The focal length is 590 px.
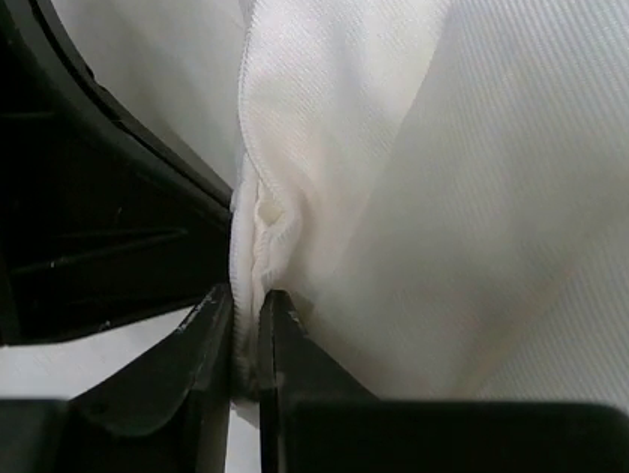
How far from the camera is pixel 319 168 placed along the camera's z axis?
15.1 centimetres

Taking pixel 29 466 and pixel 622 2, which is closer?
pixel 29 466

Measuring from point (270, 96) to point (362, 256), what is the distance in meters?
0.050

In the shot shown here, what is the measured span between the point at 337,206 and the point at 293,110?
0.029 m

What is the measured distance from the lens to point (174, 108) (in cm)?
20.3

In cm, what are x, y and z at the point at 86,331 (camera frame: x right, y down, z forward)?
(-7.1, 2.9, 17.8)

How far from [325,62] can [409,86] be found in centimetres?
2.3

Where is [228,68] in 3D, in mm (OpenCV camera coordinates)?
(-28, -55, 190)

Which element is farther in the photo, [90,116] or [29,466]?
[90,116]

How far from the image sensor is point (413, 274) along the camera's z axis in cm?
15.8

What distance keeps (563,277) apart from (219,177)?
11.0 cm

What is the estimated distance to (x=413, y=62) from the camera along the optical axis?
0.151 meters

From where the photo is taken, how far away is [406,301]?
15.9 cm

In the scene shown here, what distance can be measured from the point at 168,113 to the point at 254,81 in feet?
0.247

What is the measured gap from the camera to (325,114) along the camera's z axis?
15.0cm

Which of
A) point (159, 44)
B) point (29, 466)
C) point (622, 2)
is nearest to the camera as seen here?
point (29, 466)

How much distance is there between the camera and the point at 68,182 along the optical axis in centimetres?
16.0

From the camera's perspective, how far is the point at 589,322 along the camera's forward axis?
0.141 meters

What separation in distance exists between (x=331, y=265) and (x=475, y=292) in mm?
38

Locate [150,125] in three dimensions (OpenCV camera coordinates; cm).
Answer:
(-6.0, -4.0, 21.0)

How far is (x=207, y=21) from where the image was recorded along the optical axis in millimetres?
191

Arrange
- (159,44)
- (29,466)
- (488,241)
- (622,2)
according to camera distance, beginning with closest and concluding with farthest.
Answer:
(29,466), (622,2), (488,241), (159,44)

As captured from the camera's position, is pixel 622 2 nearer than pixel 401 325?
Yes
